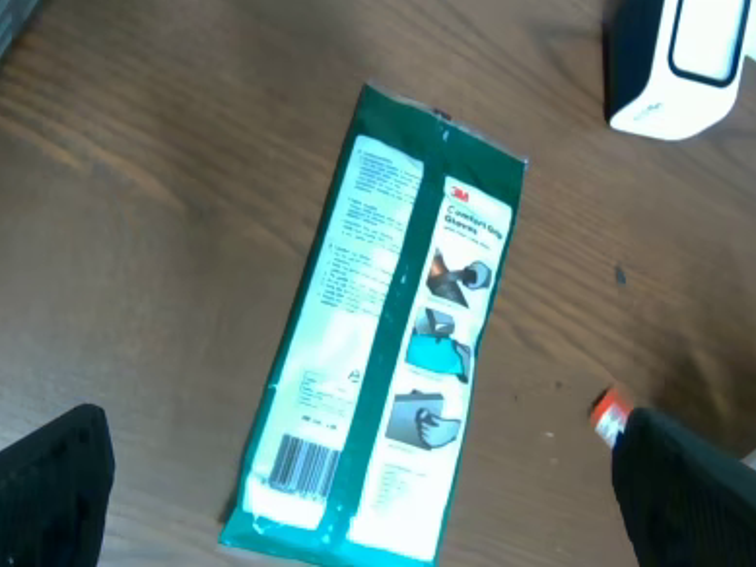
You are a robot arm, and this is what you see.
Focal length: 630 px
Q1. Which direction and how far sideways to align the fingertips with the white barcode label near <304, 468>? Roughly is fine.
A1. left: 0.03 m

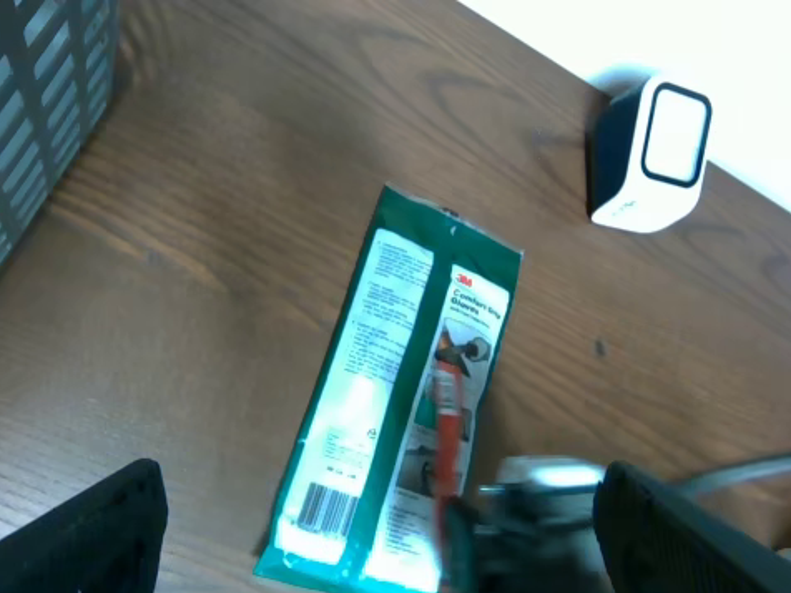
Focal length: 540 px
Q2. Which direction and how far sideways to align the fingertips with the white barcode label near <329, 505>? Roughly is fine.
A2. left: 0.03 m

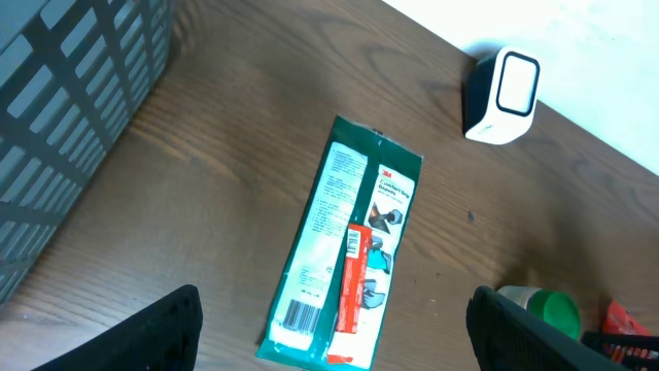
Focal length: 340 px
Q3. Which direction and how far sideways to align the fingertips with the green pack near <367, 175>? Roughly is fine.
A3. right: 0.04 m

